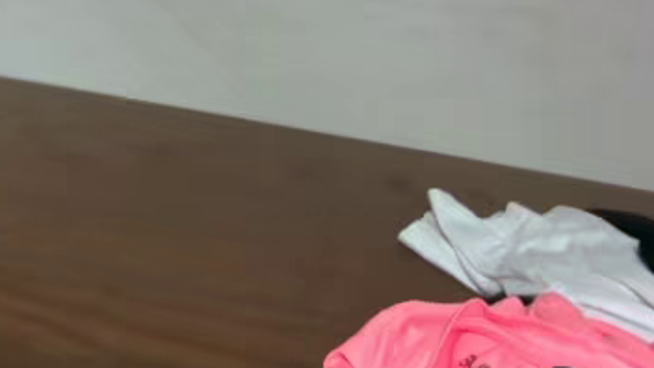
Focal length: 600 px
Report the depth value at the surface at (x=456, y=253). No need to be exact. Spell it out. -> Forty-six centimetres.
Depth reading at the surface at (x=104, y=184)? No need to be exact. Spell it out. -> Forty-six centimetres.
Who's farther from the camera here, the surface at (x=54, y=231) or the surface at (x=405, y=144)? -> The surface at (x=405, y=144).
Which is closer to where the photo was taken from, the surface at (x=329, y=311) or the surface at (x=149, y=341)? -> The surface at (x=149, y=341).
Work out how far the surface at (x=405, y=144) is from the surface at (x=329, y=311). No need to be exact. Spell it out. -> Twenty-nine centimetres.
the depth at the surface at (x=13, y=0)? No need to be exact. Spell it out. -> Fifty-seven centimetres.
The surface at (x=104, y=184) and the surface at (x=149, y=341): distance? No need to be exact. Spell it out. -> Seventeen centimetres.
